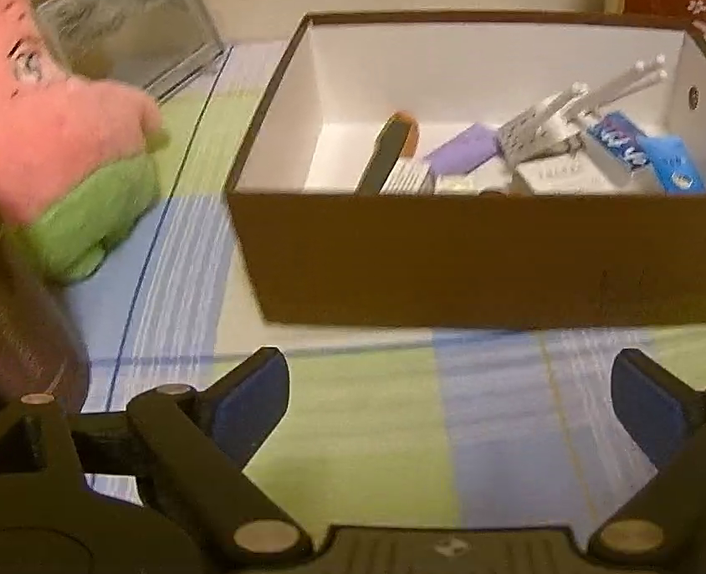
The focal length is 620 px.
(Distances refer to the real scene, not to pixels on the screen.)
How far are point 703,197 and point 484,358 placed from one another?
0.559ft

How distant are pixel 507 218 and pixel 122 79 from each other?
1.510 ft

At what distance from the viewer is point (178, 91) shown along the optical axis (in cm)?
66.1

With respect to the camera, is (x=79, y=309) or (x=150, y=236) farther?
(x=150, y=236)

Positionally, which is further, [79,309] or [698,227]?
[79,309]

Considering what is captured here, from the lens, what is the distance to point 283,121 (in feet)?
1.480

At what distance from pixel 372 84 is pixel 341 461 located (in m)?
0.342

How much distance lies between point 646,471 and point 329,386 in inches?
7.87

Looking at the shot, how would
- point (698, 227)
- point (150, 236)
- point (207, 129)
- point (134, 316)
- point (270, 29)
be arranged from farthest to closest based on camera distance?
1. point (270, 29)
2. point (207, 129)
3. point (150, 236)
4. point (134, 316)
5. point (698, 227)

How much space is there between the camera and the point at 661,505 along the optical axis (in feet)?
0.210

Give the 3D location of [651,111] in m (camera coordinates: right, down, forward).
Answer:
(0.278, -0.161, 0.519)

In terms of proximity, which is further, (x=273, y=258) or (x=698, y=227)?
(x=273, y=258)

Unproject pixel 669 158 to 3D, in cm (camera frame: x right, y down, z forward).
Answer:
(25.5, -10.1, 44.9)

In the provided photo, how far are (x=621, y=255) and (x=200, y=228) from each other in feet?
1.087

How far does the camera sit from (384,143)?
0.521 metres

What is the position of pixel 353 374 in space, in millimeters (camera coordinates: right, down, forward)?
(-1, 56, 398)

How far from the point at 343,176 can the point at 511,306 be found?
212 millimetres

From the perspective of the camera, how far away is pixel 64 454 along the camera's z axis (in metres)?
0.079

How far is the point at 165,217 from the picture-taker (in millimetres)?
521

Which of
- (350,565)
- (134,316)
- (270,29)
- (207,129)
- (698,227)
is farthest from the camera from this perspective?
(270,29)

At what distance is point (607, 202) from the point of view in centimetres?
30.7

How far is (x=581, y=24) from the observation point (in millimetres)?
466

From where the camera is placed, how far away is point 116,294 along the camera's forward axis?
1.525 ft
